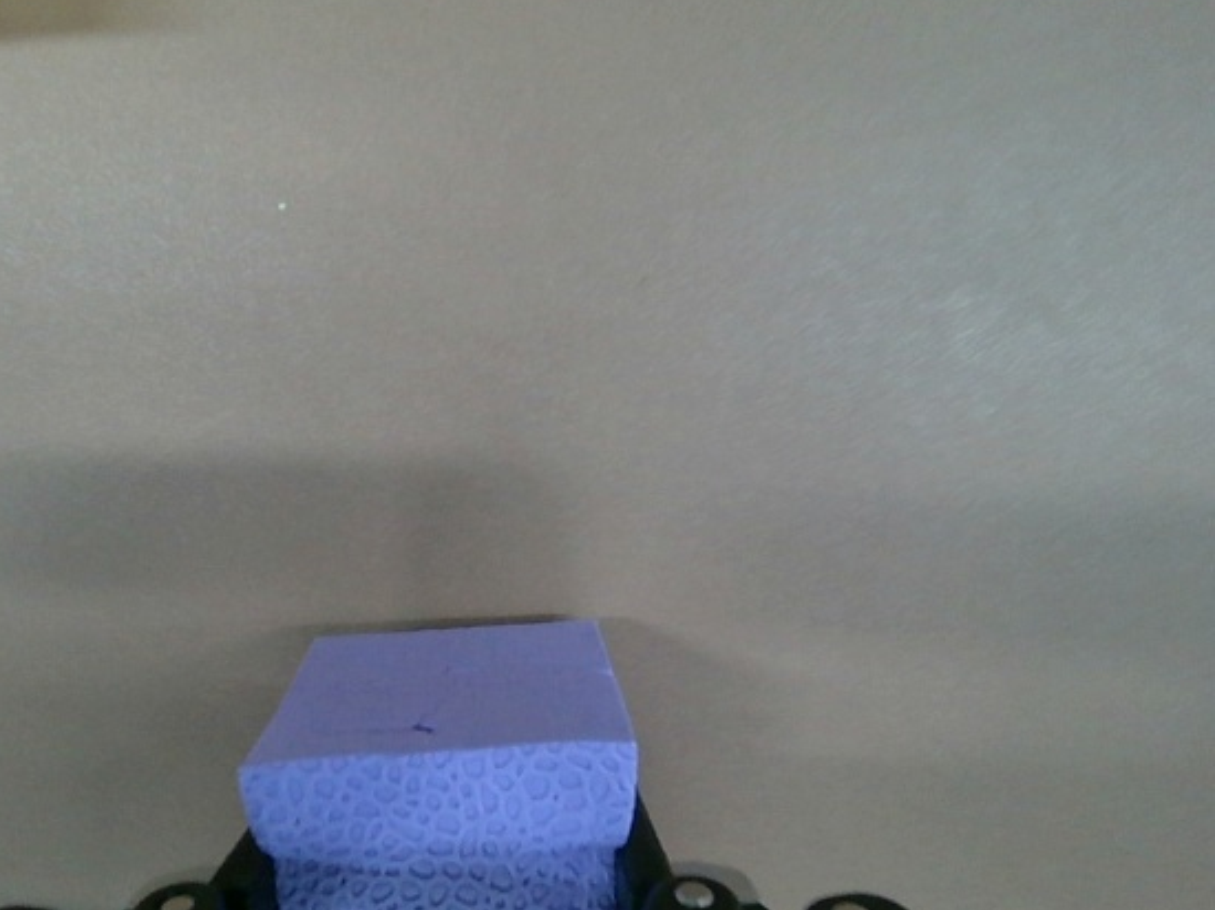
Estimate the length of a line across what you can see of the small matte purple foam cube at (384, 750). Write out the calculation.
Actual size ~ 5.7 cm
Opposite edges: (249, 759), (632, 734)
Size in pixels = sqrt((632 - 249)**2 + (759 - 734)**2) = 384 px
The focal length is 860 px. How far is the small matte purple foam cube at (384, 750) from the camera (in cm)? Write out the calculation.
Depth = focal length * actual size / size in pixels = 860 * 5.7 / 384 = 12.8 cm
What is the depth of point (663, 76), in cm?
18.1
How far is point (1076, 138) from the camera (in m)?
0.175
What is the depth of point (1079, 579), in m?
0.185
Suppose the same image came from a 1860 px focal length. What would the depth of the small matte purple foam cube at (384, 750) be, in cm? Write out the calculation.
Depth = focal length * actual size / size in pixels = 1860 * 5.7 / 384 = 27.6 cm
